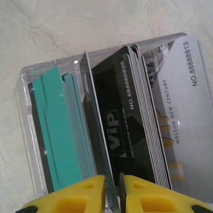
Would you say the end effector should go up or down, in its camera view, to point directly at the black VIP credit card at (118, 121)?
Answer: Up.
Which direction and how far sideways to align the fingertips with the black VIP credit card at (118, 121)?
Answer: Right: 0.3cm.
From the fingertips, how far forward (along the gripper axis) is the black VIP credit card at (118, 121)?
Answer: 3.4cm.
